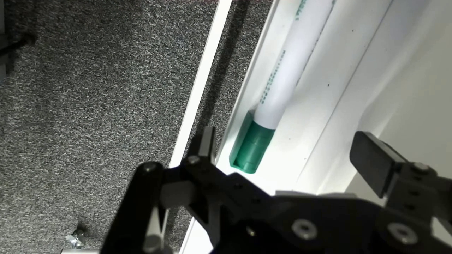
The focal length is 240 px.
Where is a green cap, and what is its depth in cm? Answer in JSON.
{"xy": [253, 140], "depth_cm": 15.3}
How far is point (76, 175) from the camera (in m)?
0.852
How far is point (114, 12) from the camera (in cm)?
67.6
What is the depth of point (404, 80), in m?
0.154
